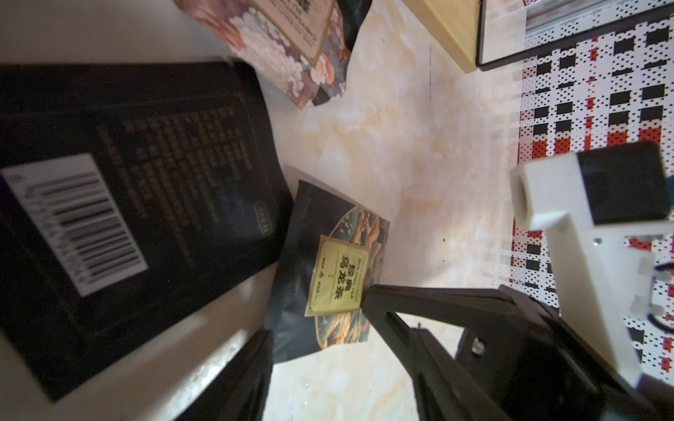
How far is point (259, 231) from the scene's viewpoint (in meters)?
0.102

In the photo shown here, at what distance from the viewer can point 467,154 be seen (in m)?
0.270

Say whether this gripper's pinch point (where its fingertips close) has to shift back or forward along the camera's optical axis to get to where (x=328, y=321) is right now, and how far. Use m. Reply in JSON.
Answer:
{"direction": "forward", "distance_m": 0.038}

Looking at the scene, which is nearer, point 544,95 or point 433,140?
point 433,140

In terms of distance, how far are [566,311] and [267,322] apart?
0.498ft

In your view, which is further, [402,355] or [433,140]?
[433,140]

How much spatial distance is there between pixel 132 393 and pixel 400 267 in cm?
15.8

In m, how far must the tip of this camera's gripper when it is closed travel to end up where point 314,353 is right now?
0.046

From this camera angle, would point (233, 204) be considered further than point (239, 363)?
Yes

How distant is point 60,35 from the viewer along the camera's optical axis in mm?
62

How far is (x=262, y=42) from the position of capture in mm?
89

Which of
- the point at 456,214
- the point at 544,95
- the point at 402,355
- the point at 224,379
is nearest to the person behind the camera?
the point at 224,379

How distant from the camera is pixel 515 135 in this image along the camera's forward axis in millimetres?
425

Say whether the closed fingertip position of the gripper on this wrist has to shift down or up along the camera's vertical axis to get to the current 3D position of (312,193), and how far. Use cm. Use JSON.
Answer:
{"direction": "up", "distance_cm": 5.7}

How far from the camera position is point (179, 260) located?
0.083m

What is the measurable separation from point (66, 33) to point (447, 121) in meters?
0.244

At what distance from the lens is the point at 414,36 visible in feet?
0.590

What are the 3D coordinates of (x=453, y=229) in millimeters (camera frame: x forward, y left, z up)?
(255, -122, -22)

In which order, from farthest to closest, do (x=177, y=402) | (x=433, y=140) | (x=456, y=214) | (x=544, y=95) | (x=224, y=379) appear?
(x=544, y=95), (x=456, y=214), (x=433, y=140), (x=177, y=402), (x=224, y=379)

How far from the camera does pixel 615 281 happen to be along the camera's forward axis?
9.6 cm

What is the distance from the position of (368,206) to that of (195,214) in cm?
9.9

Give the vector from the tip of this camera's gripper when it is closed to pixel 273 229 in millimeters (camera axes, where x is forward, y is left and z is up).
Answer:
(12, 30, 41)

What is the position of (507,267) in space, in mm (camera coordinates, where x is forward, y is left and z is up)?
(445, -315, -104)

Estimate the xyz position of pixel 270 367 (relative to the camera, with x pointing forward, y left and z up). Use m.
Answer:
(0.095, 0.028, -0.060)

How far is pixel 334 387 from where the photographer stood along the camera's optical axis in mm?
144

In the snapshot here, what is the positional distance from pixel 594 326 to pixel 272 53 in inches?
6.80
